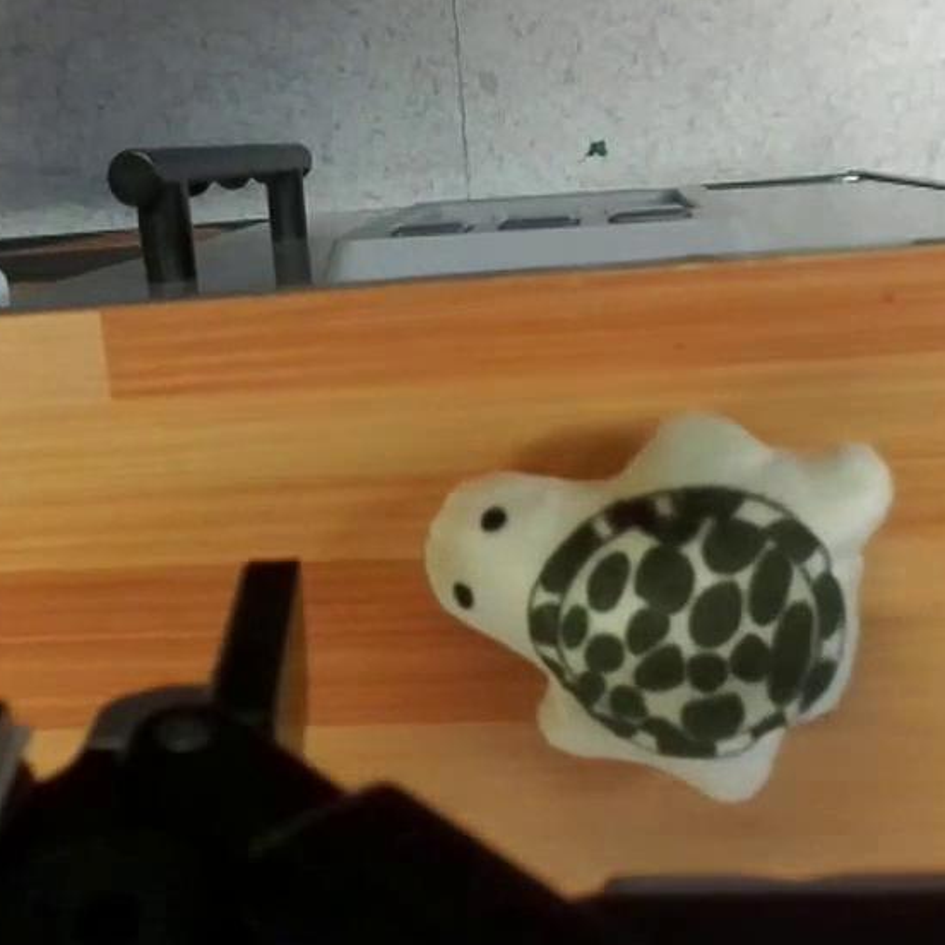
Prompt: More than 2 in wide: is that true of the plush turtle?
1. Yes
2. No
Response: 1. Yes

